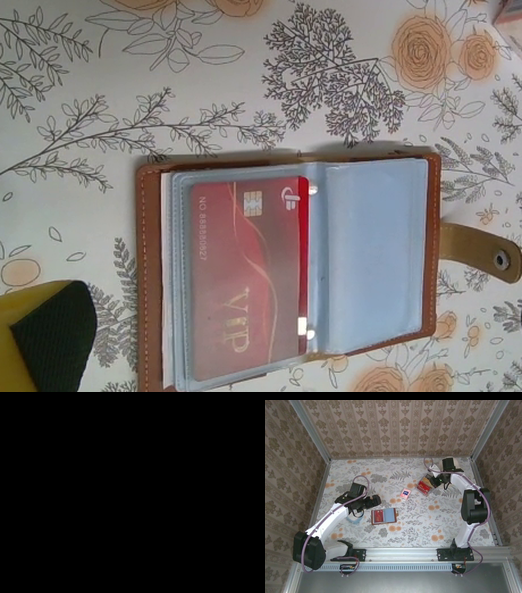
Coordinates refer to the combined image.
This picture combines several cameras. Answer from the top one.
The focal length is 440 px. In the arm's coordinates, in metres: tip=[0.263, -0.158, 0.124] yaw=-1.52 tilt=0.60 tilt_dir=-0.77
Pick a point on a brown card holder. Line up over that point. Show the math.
Brown card holder: at (375, 239)
Spot straight below the gripper: (198, 208)
Offset right in the image ≈ 0.087 m
Offset up in the image ≈ -0.024 m
Image right, in the arm's axes = (cos(yaw), sin(yaw)) = (cos(-1.52), sin(-1.52)) = (0.051, -0.999)
Image up, in the arm's axes = (-sin(yaw), cos(yaw)) = (0.999, 0.051)
Move = offset right × image right + offset up × image up = 0.087 × (0.051, -0.999) + (-0.024) × (0.999, 0.051) = (-0.020, -0.088) m
Target = tip + move = (0.263, -0.158) + (-0.020, -0.088) = (0.243, -0.246) m
Length of the move = √((-0.020)² + (-0.088)²) = 0.090 m
Already lined up (within 0.02 m)? 0.090 ≥ 0.02, so no
